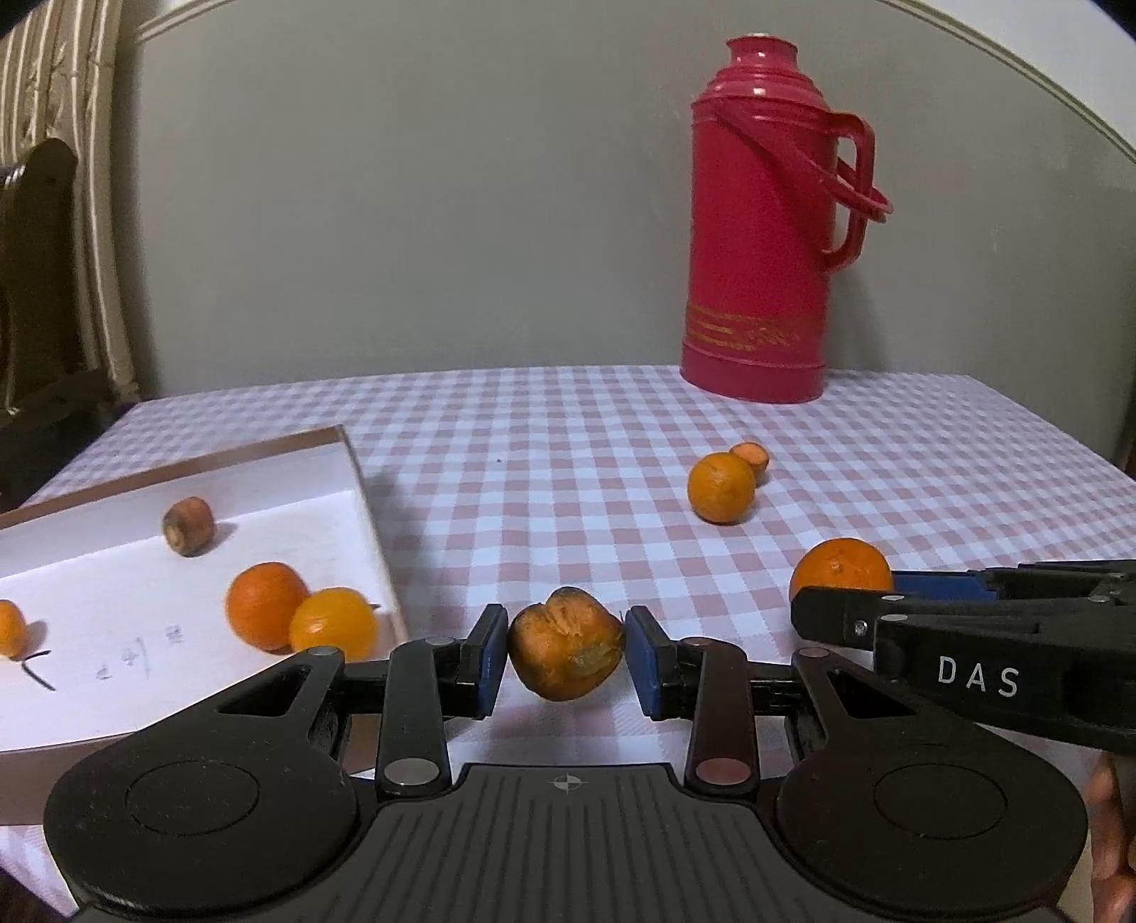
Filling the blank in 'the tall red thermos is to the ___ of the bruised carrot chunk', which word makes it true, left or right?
right

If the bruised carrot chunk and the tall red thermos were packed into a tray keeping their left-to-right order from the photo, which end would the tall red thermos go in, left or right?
right

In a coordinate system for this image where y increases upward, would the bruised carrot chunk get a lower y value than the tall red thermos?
yes

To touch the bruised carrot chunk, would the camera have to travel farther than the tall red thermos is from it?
no

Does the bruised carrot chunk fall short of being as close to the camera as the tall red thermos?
no

